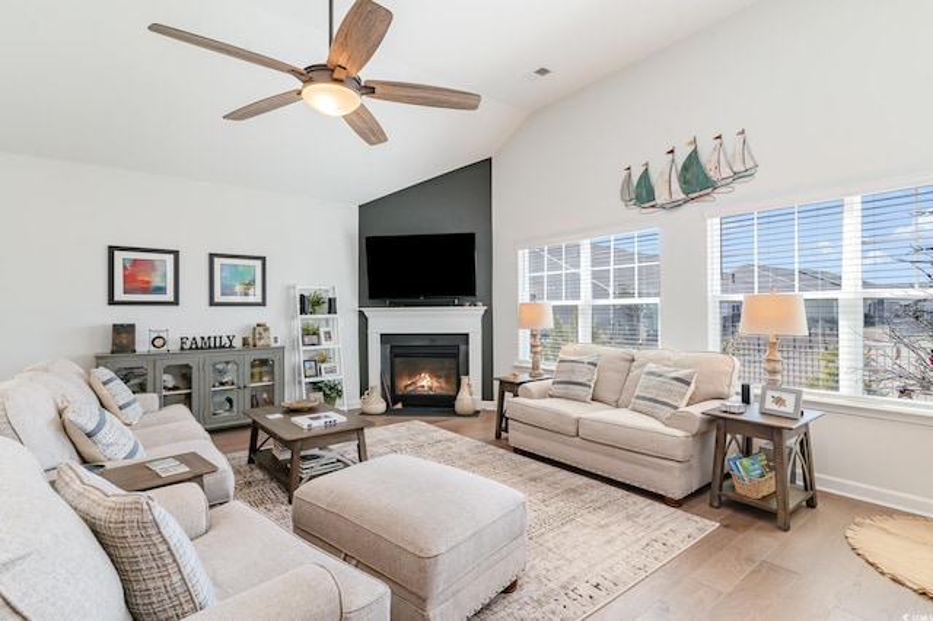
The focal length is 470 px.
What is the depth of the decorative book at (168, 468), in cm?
204.3
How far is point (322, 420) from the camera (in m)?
3.317
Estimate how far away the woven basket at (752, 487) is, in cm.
290.2
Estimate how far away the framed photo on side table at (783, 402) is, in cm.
295.4
